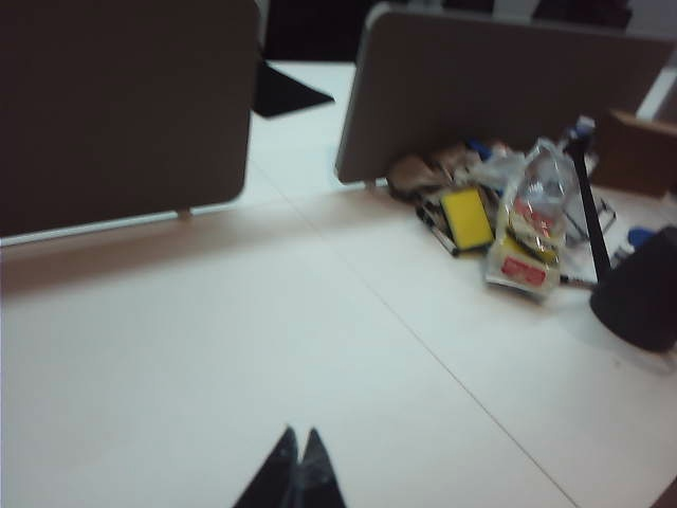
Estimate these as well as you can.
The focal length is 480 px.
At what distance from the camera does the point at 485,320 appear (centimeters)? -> Its depth is about 76.7 cm.
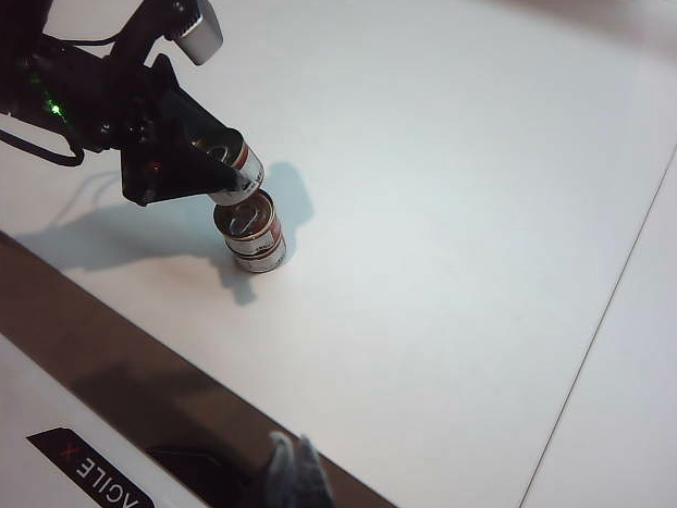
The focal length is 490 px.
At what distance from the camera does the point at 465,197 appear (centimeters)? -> Its depth is about 51.8 cm.
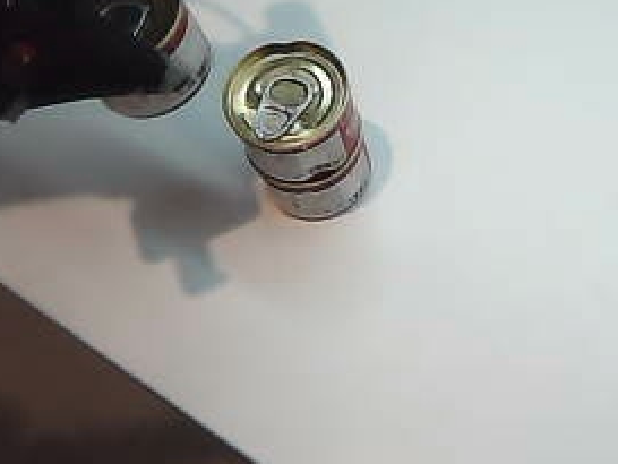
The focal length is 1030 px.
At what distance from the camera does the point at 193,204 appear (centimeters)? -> Its depth is about 51.3 cm.
